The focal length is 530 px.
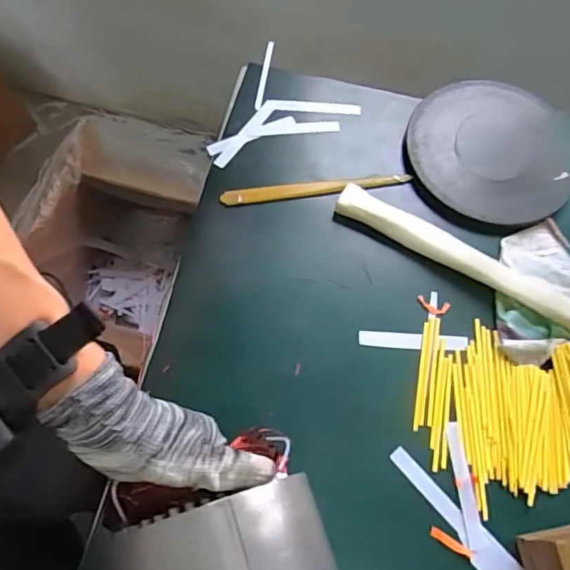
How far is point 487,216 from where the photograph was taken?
59.0cm

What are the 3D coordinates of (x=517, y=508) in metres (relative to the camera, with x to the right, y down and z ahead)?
(0.208, 0.200, 0.478)

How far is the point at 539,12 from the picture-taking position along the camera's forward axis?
1.16 m

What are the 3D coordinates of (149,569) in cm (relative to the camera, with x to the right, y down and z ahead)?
(-8.2, 17.2, 31.6)

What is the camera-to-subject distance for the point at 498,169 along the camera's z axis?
61.0 centimetres

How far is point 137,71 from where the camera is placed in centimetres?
132.8

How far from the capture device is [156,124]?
1.45 m

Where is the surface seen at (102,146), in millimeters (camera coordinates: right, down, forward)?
(-340, -257, 981)

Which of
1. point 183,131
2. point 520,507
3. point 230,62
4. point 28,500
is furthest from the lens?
point 183,131

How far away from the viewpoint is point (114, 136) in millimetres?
989

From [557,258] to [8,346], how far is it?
53.7 centimetres

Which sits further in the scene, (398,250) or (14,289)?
(398,250)

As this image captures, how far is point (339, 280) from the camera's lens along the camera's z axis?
0.56 m

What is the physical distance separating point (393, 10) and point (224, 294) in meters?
1.00

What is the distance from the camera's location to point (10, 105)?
1.31m

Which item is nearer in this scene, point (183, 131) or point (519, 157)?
point (519, 157)

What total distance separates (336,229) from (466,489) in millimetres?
288

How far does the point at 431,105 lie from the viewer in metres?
0.64

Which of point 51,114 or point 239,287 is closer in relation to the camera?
point 239,287

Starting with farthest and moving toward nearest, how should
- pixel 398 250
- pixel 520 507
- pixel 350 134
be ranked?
pixel 350 134, pixel 398 250, pixel 520 507

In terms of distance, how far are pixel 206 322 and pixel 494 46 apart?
102.8cm

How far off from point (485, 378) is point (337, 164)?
0.29 meters

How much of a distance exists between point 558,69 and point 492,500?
105.1 centimetres
